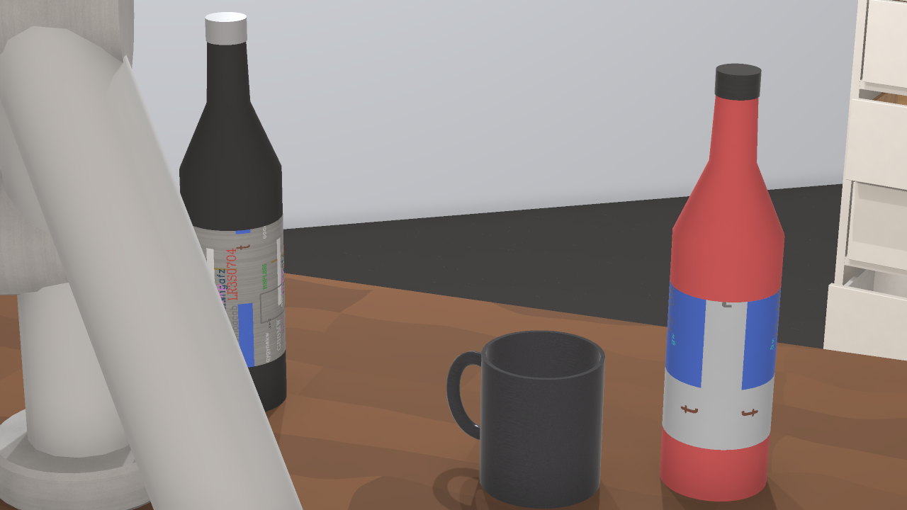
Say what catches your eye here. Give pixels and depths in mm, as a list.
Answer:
- bottle (239,207): 1431 mm

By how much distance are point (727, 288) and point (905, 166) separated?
1.987m

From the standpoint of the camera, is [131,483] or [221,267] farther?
[221,267]

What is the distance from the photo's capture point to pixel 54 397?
4.365 ft

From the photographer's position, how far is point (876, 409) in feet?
4.960

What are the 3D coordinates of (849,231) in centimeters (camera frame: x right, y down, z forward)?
(67.6, -3.9, 334.9)

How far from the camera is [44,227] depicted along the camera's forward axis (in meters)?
1.271

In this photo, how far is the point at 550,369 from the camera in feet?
4.620

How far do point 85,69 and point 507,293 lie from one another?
2998mm

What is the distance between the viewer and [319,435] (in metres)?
1.460

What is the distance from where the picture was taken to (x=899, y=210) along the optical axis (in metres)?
3.291

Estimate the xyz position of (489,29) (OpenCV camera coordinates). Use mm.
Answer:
(80, -508, 4411)

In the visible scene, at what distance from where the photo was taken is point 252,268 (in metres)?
1.451

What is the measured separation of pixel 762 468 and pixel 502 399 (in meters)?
0.194

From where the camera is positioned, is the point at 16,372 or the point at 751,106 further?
the point at 16,372

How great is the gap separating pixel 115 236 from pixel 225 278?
35.3 cm

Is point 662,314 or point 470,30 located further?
point 470,30

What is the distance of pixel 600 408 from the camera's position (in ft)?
4.459
